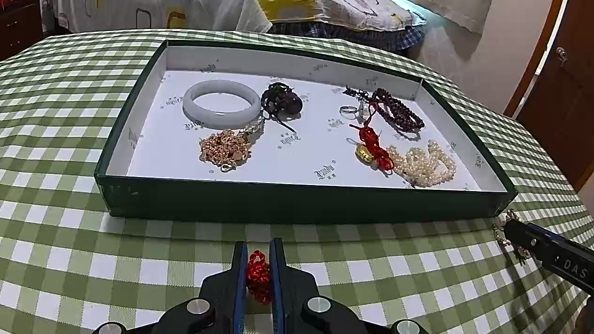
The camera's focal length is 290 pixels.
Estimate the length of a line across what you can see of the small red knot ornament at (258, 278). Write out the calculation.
True span ~ 2.5 cm
Edges: (257, 249), (259, 303)
Span in pixels = sqrt((259 - 257)**2 + (303 - 249)**2) = 54 px
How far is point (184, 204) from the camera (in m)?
0.15
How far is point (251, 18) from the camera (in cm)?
50.4
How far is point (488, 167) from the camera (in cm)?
22.2
